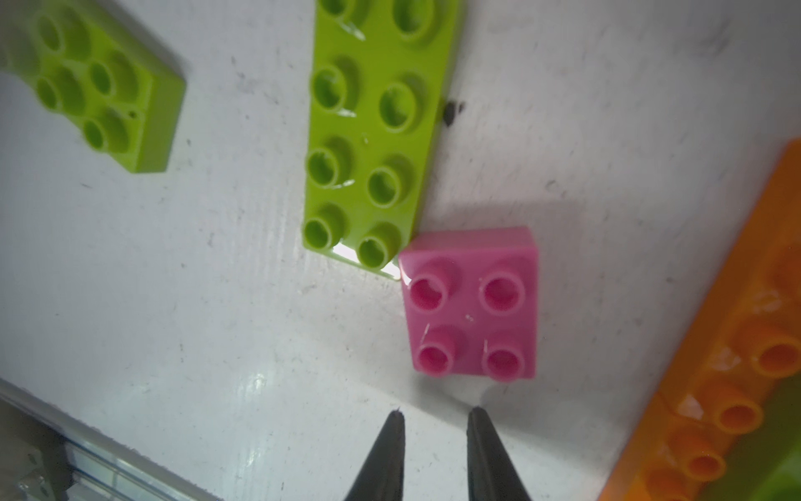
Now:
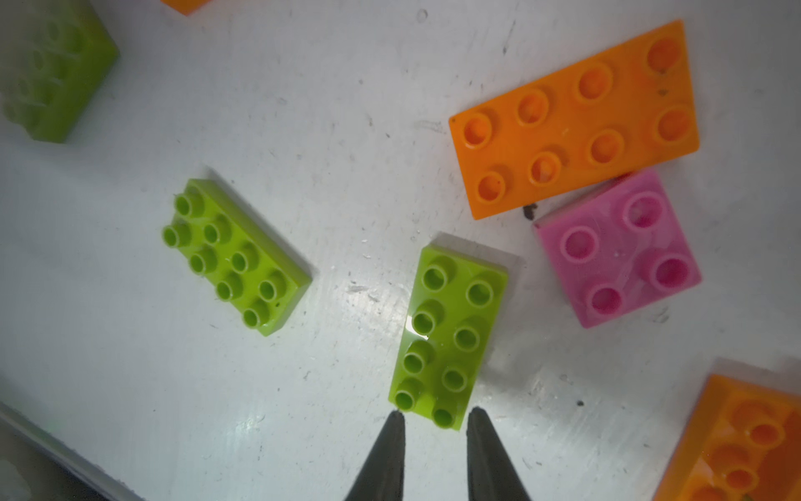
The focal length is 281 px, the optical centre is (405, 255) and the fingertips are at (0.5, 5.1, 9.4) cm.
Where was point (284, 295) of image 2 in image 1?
[137, 96]
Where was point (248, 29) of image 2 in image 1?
out of view
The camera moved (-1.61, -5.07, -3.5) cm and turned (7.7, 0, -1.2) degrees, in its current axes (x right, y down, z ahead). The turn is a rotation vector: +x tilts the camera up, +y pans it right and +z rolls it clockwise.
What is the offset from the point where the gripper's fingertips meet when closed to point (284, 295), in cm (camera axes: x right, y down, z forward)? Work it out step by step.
In image 1: (137, 96)
Lens distortion: small
With the camera's turn undone = (137, 96) rotated by (-7.7, 0, 1.2) degrees = (157, 138)
Shift in y = 138 - 295 = -157 px
Pixels from centre = 138 - 255 = -117 px
Depth = (focal length × move down - pixels from centre × move ahead) / shift = (281 × (-5.07) - (-117) × (-3.5)) / (-157) = (-1424.67 - 409.5) / (-157) = -1834.17 / (-157) = 11.7 cm
Right of the camera = (x - centre x) × depth / focal length = (284 - 405) × 11.7 / 281 = -5.0 cm
Down from the camera = (y - centre y) × depth / focal length = (295 - 255) × 11.7 / 281 = 1.7 cm
Offset = (right, down, depth) - fingertips = (-5.0, 1.7, 11.7) - (0.5, 5.1, 9.4) = (-5.5, -3.4, 2.3) cm
Between the fingers? no
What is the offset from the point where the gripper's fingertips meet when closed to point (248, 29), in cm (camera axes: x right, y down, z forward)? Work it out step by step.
In image 1: out of view, so can't triangulate
Estimated depth ≈ 10.5 cm
Right of the camera ≈ -5.9 cm
Down from the camera ≈ -7.9 cm
Offset = (right, down, depth) - fingertips = (-5.9, -7.9, 10.5) - (0.5, 5.1, 9.4) = (-6.4, -13.0, 1.1) cm
Between the fingers? no
